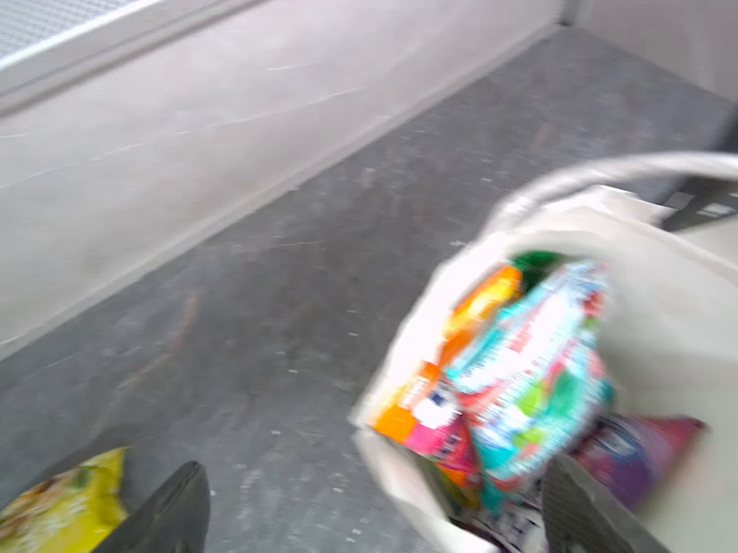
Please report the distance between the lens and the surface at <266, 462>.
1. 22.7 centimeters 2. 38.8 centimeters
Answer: 2. 38.8 centimeters
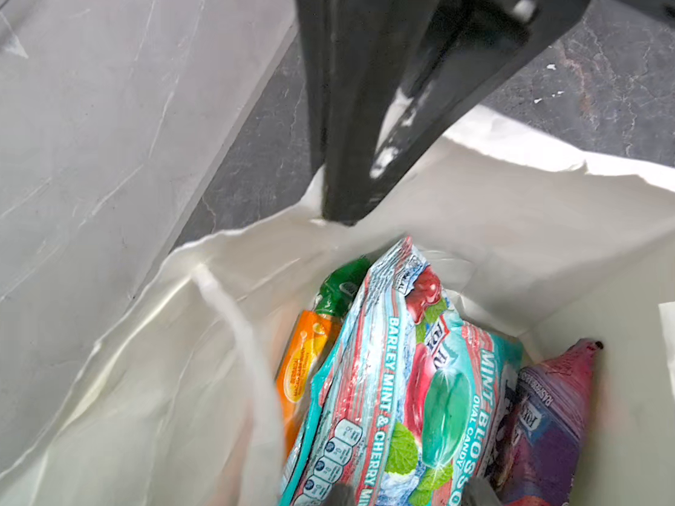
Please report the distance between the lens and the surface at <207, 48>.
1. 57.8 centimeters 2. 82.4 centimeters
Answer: 1. 57.8 centimeters
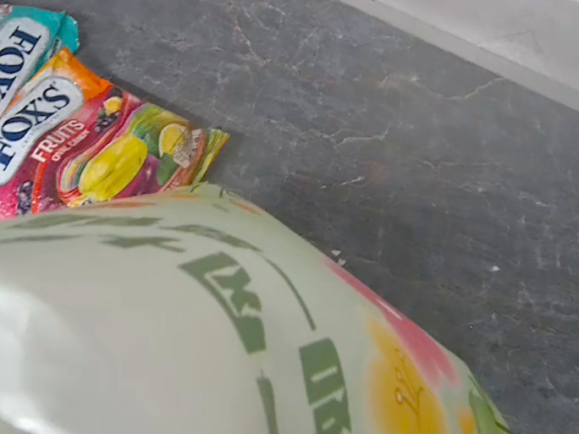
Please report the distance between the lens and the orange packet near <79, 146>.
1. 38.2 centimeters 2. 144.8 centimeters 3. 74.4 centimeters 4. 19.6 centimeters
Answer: 1. 38.2 centimeters
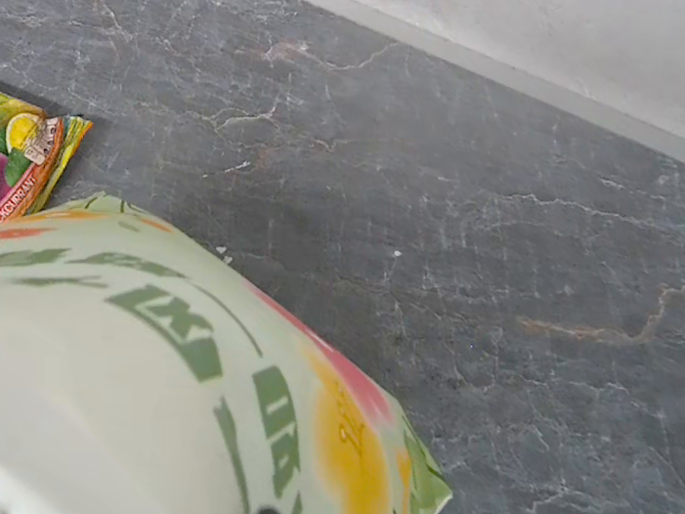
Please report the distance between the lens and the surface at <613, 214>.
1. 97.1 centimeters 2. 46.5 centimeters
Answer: 2. 46.5 centimeters
